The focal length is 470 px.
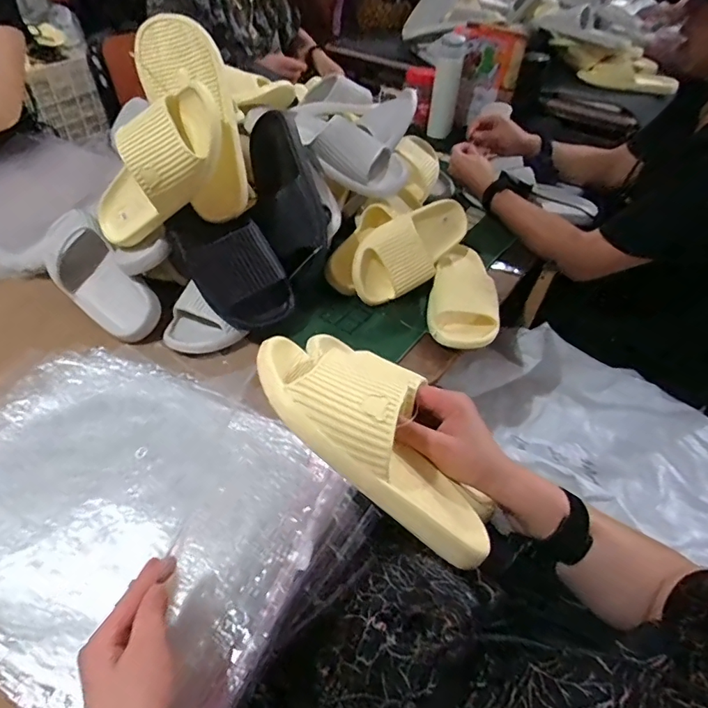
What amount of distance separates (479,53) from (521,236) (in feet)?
2.347

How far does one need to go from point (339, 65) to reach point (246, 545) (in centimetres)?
166.2

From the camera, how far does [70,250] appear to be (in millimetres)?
707

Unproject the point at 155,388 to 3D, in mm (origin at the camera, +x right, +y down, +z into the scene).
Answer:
(-254, 44, 603)

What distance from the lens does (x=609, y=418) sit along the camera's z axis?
939 millimetres

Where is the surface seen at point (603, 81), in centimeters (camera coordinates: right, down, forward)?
(79.0, -86.3, 149.6)

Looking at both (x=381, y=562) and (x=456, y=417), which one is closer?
(x=456, y=417)

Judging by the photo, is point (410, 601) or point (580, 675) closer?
point (580, 675)

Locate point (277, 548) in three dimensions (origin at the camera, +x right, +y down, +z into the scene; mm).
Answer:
(-77, 197, 477)

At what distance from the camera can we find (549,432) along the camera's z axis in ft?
2.941

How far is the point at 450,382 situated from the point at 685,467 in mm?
452

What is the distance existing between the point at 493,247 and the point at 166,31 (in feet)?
2.182

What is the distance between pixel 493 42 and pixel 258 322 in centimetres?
117.1

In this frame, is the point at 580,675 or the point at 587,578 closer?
the point at 580,675

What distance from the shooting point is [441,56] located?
4.234ft

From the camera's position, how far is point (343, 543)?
1.747ft

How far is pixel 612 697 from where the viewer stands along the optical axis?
25.0 centimetres

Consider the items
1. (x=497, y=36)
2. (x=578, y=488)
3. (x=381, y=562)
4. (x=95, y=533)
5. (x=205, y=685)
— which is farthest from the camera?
(x=497, y=36)

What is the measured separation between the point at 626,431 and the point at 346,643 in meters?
0.683

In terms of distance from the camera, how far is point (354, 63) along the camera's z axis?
1622mm

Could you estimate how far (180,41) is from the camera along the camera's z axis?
0.609m

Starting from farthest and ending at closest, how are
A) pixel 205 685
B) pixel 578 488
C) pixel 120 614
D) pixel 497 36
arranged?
pixel 497 36 → pixel 578 488 → pixel 205 685 → pixel 120 614

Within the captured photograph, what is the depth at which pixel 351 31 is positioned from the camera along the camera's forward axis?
2.198 meters
